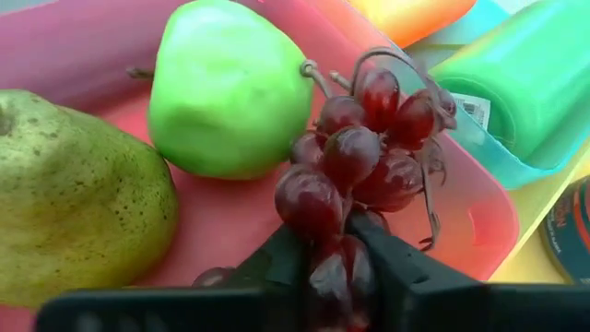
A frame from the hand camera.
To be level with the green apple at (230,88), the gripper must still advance 1.1 centimeters.
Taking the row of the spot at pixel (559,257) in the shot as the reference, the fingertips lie above it.
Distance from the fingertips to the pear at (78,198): 7.6 centimeters.
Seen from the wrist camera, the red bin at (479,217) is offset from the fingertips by 5.9 centimeters to the right.
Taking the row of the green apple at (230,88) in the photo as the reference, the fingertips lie below it.
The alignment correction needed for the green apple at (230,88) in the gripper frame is 3.3 centimeters to the left and 4.6 centimeters up.
